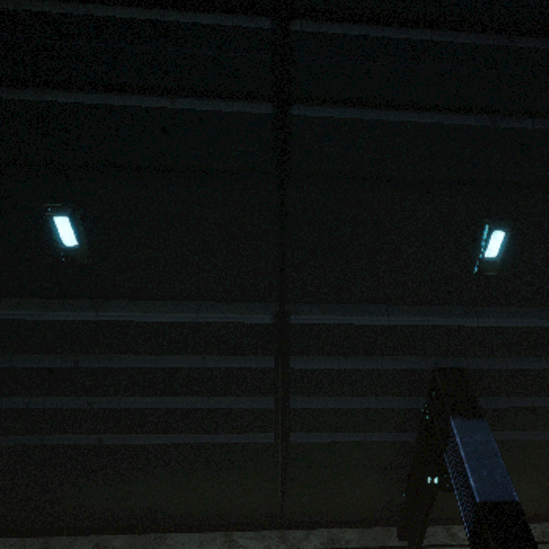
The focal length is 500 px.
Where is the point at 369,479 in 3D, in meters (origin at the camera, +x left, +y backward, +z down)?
(-2.05, -10.28, 4.38)

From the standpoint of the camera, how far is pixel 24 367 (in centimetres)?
868

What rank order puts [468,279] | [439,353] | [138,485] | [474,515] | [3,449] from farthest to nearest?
[138,485] > [3,449] > [439,353] > [468,279] > [474,515]

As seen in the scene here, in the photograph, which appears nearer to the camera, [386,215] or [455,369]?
[386,215]

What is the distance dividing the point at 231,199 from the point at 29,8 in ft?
9.67

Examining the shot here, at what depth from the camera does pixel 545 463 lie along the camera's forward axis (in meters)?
9.89

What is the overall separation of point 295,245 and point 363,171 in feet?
5.01

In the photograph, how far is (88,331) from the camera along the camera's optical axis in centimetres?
824

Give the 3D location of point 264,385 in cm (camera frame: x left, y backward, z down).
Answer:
(13, -869, 193)

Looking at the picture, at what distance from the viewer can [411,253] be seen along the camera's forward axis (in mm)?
7467

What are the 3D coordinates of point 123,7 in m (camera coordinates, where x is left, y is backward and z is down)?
(1.59, -5.99, -2.90)

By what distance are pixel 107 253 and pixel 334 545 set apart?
7.84 metres

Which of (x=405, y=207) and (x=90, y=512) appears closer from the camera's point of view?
(x=405, y=207)

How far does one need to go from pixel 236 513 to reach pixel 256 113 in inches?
339

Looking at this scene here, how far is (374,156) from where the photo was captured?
6539 mm

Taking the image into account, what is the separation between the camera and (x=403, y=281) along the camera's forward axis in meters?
7.73

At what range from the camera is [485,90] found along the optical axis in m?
6.02

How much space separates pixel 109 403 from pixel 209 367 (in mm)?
1996

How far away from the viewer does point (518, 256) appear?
739 centimetres

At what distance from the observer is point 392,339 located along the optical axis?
317 inches

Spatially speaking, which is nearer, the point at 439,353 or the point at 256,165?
the point at 256,165

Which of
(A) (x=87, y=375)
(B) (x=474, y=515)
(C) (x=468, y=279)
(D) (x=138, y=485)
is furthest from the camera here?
(D) (x=138, y=485)

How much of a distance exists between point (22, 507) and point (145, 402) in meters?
4.35
